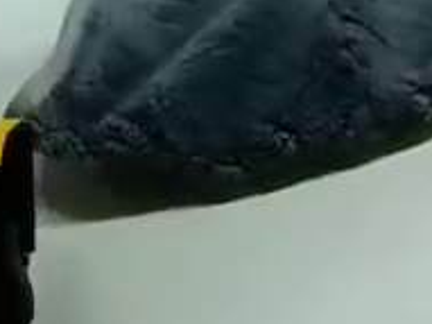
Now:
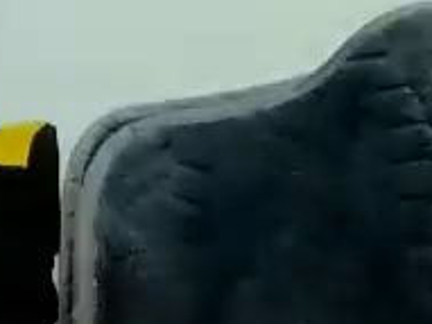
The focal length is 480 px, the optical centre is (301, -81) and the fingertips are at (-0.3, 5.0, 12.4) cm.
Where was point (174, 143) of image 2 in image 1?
out of view
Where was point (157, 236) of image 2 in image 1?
[135, 16]
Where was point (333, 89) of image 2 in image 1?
out of view
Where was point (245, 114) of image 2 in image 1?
out of view
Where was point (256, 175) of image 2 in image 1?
out of view
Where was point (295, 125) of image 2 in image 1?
out of view
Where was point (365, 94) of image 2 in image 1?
out of view
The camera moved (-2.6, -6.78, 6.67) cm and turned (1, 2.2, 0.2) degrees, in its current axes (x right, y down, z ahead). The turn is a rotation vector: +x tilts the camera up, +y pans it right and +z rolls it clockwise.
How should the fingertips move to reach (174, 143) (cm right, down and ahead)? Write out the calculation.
Match in image 1: out of view, so can't triangulate
Estimated depth ≈ 18.8 cm
Right of the camera ≈ -5.6 cm
Down from the camera ≈ 9.7 cm
Offset = (right, down, depth) - fingertips = (-5.6, 9.7, 18.8) - (-0.3, 5.0, 12.4) = (-5.3, 4.7, 6.4) cm
Would closing now pinch that exact spot? no
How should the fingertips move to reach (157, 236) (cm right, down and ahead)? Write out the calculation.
Match in image 1: (135, 16)
Lens distortion: too large to triangulate
Estimated depth ≈ 14.1 cm
Right of the camera ≈ -5.3 cm
Down from the camera ≈ 11.5 cm
Offset = (right, down, depth) - fingertips = (-5.3, 11.5, 14.1) - (-0.3, 5.0, 12.4) = (-5.0, 6.5, 1.7) cm
Would closing now pinch that exact spot? no
